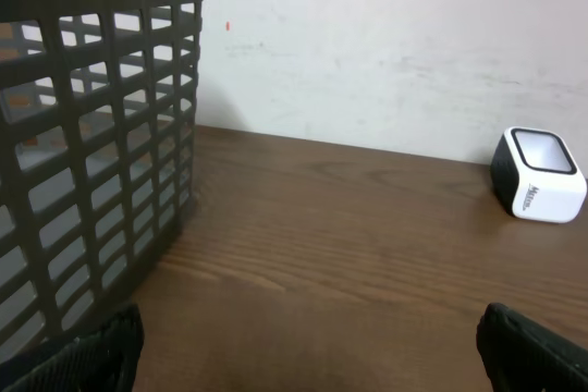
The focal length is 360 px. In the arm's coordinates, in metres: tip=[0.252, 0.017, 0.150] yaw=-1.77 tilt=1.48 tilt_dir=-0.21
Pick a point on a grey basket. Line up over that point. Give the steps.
Grey basket: pixel (121, 109)
Spot straight below the gripper: below the picture
Offset right in the picture ≈ -0.113 m
Offset up in the picture ≈ 0.144 m
Picture right, in the arm's axes = (cos(yaw), sin(yaw)) = (cos(-1.77), sin(-1.77)) = (-0.198, -0.980)
Picture up, in the arm's axes = (-sin(yaw), cos(yaw)) = (0.980, -0.198)
Move = offset right × picture right + offset up × picture up = -0.113 × (-0.198, -0.980) + 0.144 × (0.980, -0.198) = (0.163, 0.082) m
Goal = tip + move = (0.252, 0.017) + (0.163, 0.082) = (0.415, 0.099) m
Distance to move = √(0.163² + 0.082²) = 0.182 m
Lined up already (within 0.02 m)? 0.182 ≥ 0.02, so no
